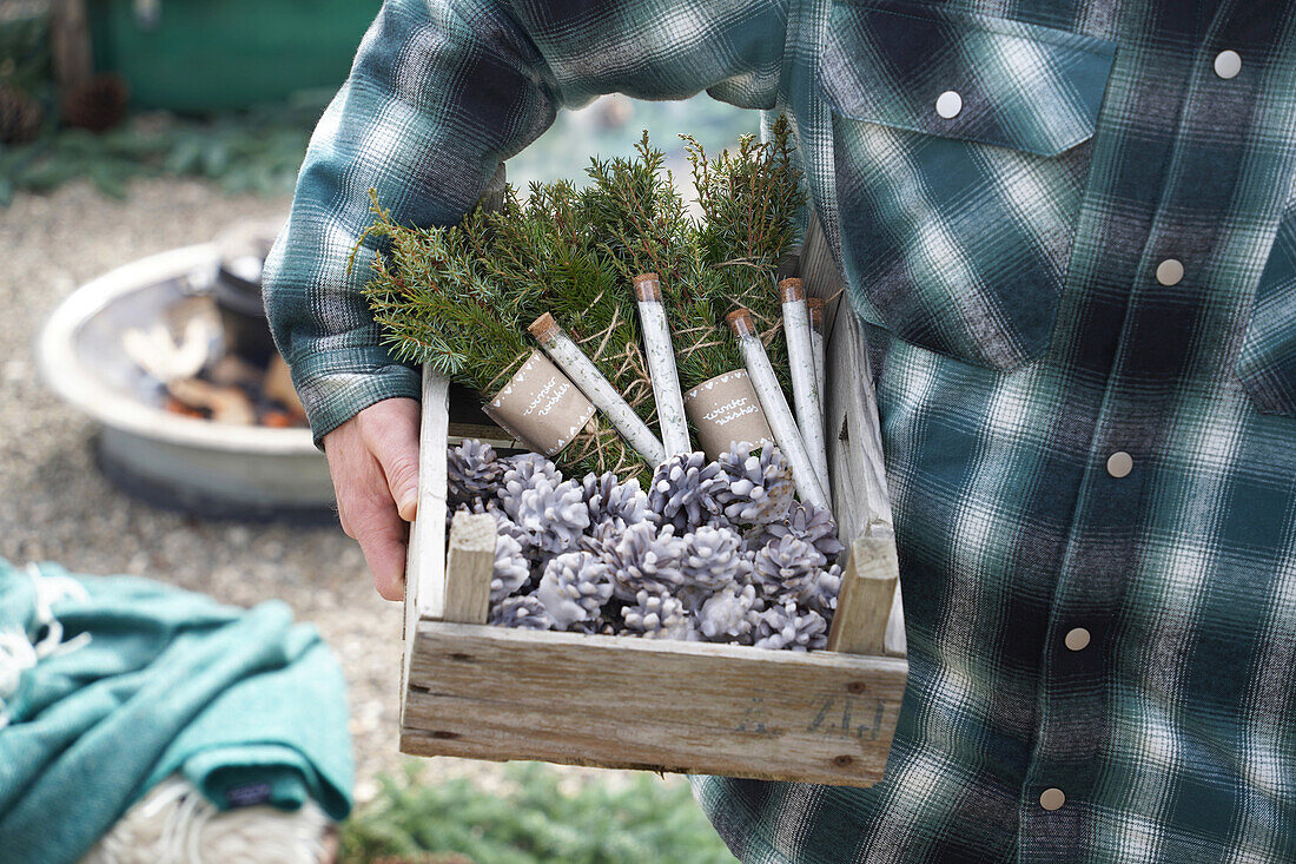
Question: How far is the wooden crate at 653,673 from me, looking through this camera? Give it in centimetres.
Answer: 99.3

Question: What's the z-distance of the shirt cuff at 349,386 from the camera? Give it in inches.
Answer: 47.4

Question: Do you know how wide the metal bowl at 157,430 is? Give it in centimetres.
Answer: 50.1

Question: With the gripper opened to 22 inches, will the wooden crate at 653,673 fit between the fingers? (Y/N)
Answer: Y

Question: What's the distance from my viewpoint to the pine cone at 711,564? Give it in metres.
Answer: 1.036

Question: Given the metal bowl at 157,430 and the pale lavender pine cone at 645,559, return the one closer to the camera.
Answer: pale lavender pine cone

